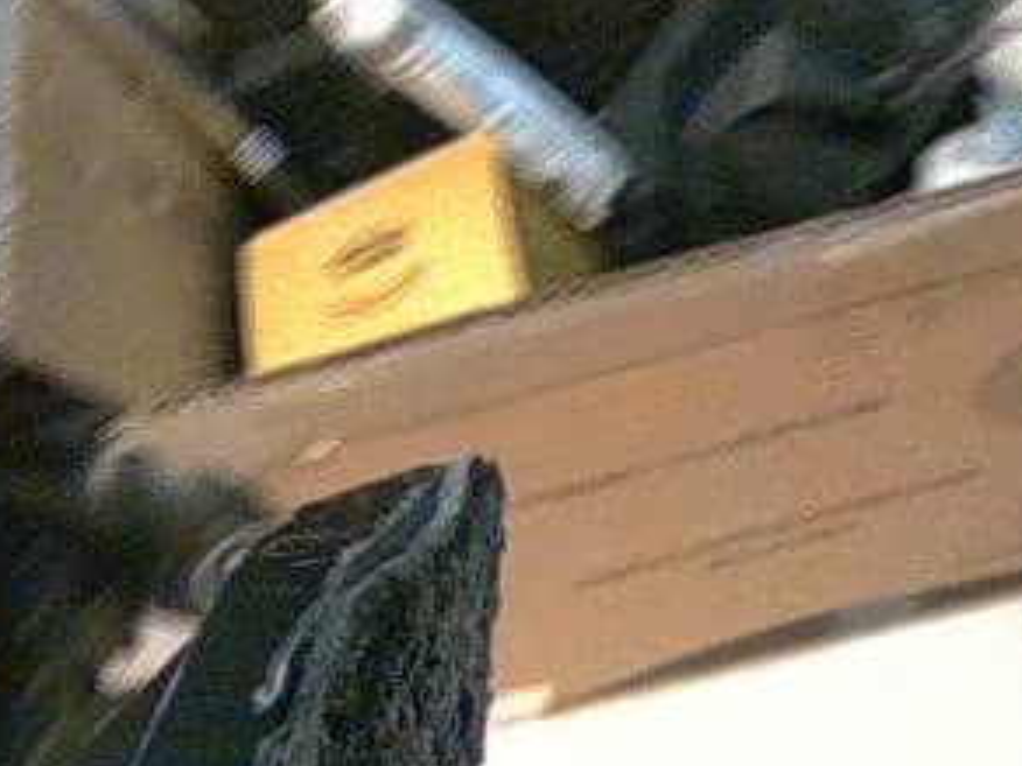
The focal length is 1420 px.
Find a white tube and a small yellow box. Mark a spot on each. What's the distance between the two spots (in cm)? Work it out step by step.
White tube: at (453, 75), depth ≈ 43.6 cm
Small yellow box: at (379, 253), depth ≈ 47.2 cm
Gap in the image plane ≈ 6.0 cm
Depth gap = 47.2 − 43.6 = 3.6 cm
Straight-line distance = √(gap in the image plane² + depth gap²) = √(6.0² + 3.6²) = 7.0 cm
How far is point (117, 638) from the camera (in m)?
0.799
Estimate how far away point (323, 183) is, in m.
0.533
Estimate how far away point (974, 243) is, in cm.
40.4
